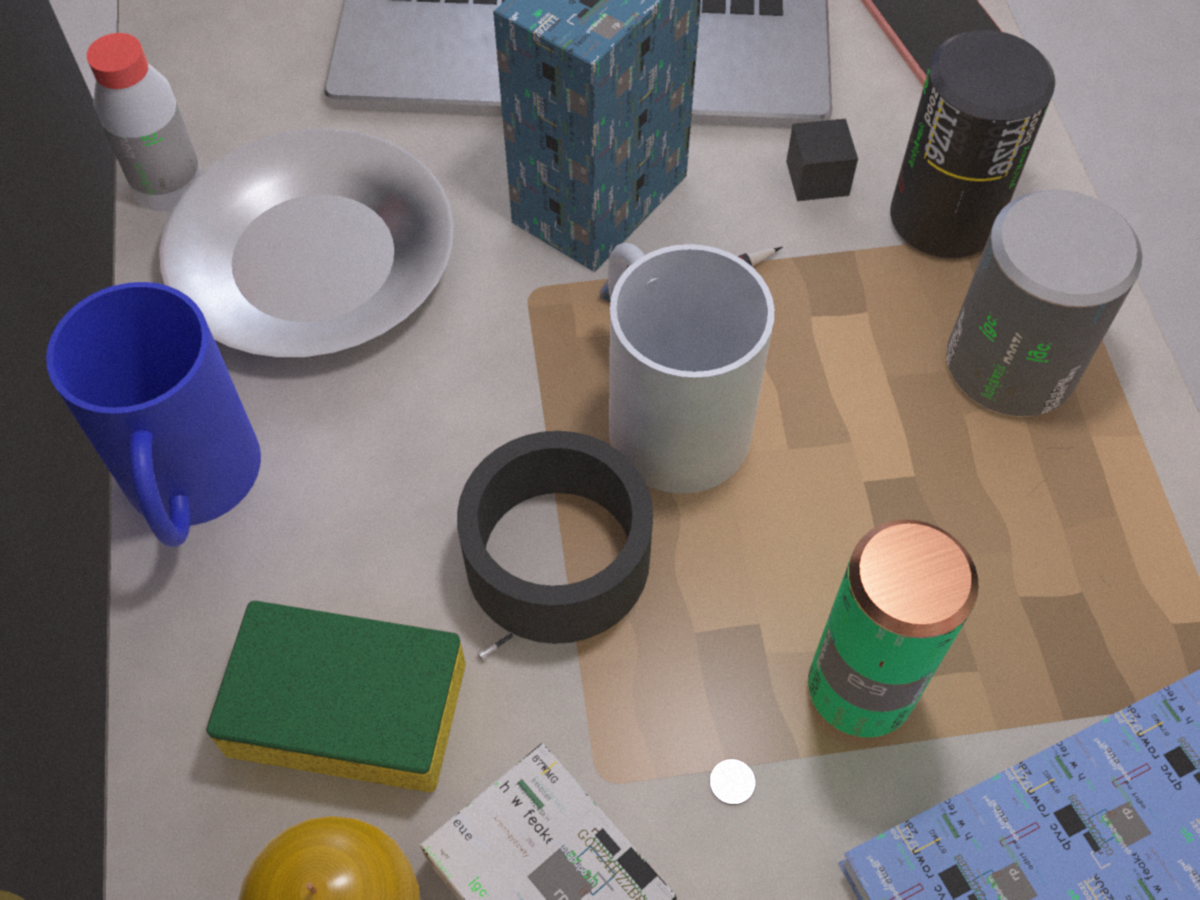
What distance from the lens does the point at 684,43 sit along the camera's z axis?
0.722 metres

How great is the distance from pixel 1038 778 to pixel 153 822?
41.3cm

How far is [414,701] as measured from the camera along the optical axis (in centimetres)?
62.0

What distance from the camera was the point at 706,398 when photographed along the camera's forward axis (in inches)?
25.02

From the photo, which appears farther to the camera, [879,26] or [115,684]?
[879,26]

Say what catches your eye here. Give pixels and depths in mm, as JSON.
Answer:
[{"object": "mug", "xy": [691, 333], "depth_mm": 718}, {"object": "coin", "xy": [732, 782], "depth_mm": 635}]

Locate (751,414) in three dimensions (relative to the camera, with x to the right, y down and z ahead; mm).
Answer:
(77, -18, 682)

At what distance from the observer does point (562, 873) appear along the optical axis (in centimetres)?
58.8

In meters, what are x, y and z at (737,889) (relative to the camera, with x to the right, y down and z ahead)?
(0.063, 0.201, 0.612)

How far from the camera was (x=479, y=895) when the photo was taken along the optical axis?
1.913 feet

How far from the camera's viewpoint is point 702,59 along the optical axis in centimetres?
86.4

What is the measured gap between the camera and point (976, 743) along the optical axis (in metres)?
0.647

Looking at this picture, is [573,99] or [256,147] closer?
[573,99]

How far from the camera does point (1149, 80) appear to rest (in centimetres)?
203.4

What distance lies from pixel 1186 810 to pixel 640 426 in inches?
12.20

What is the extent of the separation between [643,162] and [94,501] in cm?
58.5

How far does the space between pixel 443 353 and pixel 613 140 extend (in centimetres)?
15.4

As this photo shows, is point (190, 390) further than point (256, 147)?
No
